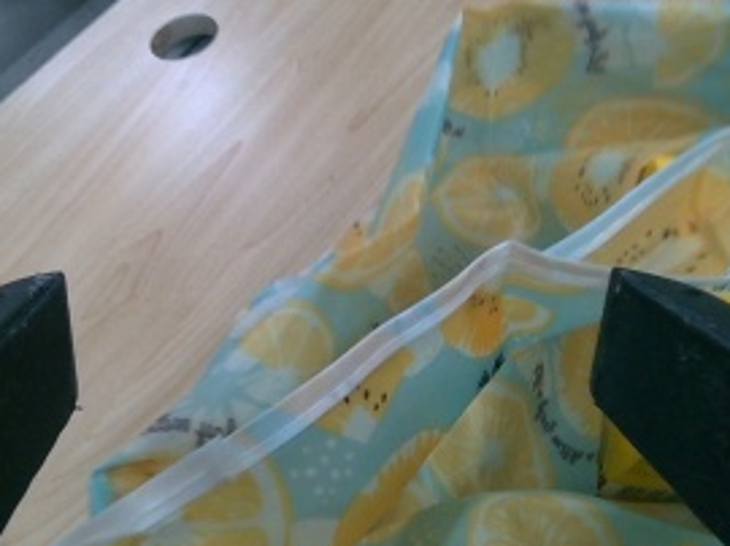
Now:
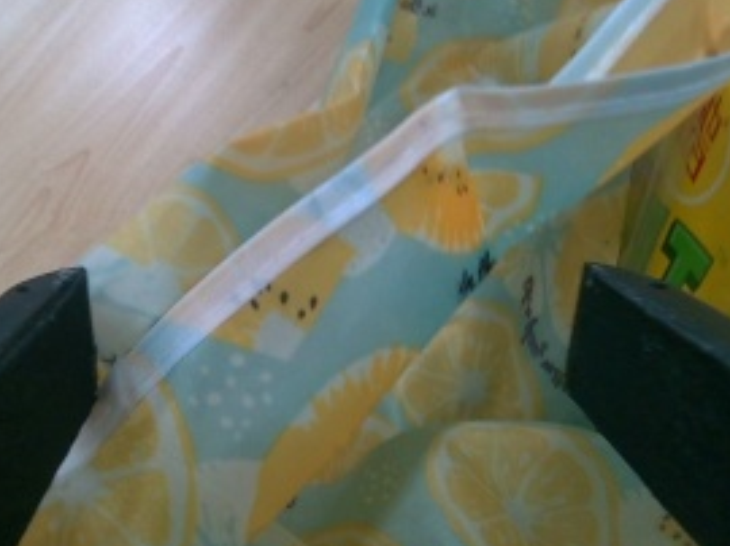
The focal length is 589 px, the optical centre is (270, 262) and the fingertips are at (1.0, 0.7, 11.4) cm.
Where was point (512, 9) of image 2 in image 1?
[527, 133]
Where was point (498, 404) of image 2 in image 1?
[516, 469]
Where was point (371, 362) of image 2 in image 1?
[415, 441]
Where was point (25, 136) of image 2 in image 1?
[106, 216]
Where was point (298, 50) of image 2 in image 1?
[343, 148]
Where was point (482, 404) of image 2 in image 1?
[501, 468]
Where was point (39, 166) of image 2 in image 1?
[118, 243]
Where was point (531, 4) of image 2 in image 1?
[543, 129]
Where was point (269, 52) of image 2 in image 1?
[317, 149]
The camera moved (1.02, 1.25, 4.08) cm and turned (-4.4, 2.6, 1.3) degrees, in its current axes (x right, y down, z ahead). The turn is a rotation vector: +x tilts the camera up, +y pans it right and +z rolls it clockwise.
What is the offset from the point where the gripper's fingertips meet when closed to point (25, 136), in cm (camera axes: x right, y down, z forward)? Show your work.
In image 1: (106, 216)
Lens distortion: small
With the camera's turn undone = (106, 216) rotated by (4.4, -2.6, -1.3) degrees = (74, 173)
Disparity in x = 74 - 25 = 49 px
Pixels from centre = 74 - 270 = -196 px
Depth = (focal length * move right - pixels from centre * move ahead) / disparity = (589 * 1.02 - (-196) * 4.08) / 49 = (600.78 - (-799.68)) / 49 = 1400.46 / 49 = 28.6 cm
Right of the camera = (x - centre x) * depth / focal length = (25 - 270) * 28.6 / 589 = -11.9 cm
Down from the camera = (y - centre y) * depth / focal length = (136 - 262) * 28.6 / 589 = -6.1 cm
Offset = (right, down, depth) - fingertips = (-11.9, -6.1, 28.6) - (1.0, 0.7, 11.4) = (-12.9, -6.8, 17.2) cm
If I closed now, would that point be between the fingertips? no
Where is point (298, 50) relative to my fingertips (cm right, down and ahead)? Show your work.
In image 1: (343, 148)
Lens distortion: small
With the camera's turn undone = (343, 148) rotated by (4.4, -2.6, -1.3) degrees = (314, 100)
Disparity in y = 100 - 50 = 50 px
Pixels from centre = 100 - 262 = -162 px
Depth = (focal length * move down - pixels from centre * move ahead) / disparity = (589 * 1.25 - (-162) * 4.08) / 50 = (736.25 - (-660.96)) / 50 = 1397.21 / 50 = 27.9 cm
Right of the camera = (x - centre x) * depth / focal length = (298 - 270) * 27.9 / 589 = 1.3 cm
Down from the camera = (y - centre y) * depth / focal length = (50 - 262) * 27.9 / 589 = -10.0 cm
Offset = (right, down, depth) - fingertips = (1.3, -10.0, 27.9) - (1.0, 0.7, 11.4) = (0.3, -10.7, 16.5) cm
If I closed now, would that point be between the fingertips? no
